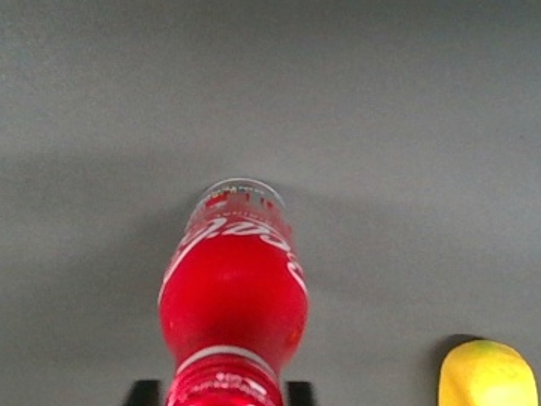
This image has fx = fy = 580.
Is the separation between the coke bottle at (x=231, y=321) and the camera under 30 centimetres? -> Yep.
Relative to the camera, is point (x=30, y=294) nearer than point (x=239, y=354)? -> Nope.
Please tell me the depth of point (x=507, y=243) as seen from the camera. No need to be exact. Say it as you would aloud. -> Thirty-one centimetres.
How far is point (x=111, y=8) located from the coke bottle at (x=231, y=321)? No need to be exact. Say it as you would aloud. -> Eighteen centimetres.
